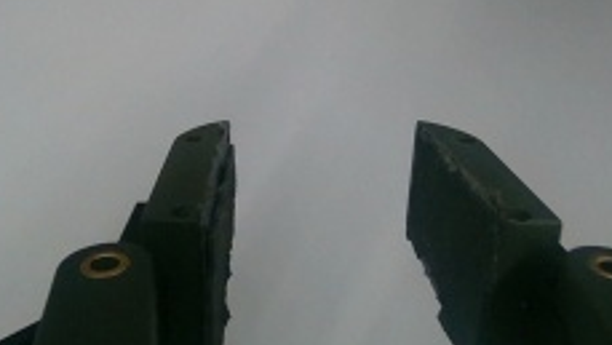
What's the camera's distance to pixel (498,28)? About 26.3 cm.
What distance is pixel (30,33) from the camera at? Pixel (30,33) sits about 23.7 cm away.
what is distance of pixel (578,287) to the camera 6.9 cm.
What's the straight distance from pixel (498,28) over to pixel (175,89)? About 14.7 cm, straight-line.
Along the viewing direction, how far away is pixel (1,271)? That's 19.0 cm.
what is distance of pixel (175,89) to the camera 23.1 cm or so.
